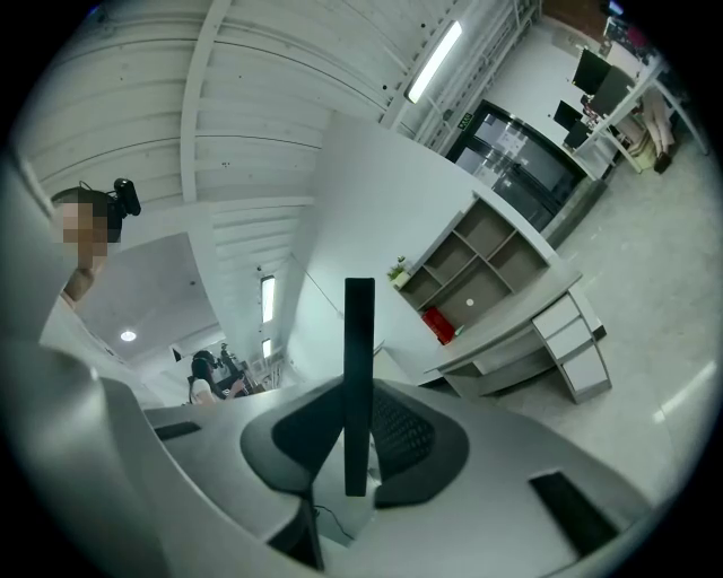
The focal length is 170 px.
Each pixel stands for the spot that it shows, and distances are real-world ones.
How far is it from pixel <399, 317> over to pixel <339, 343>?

1.26 meters.

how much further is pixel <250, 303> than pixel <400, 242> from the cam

1.26 meters.

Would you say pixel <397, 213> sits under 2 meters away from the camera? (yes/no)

Yes.

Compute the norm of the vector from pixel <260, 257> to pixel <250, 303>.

0.95 meters.

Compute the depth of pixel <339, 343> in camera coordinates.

2.46 meters.

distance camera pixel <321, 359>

3.11 meters.

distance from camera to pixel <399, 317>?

1.56 meters.

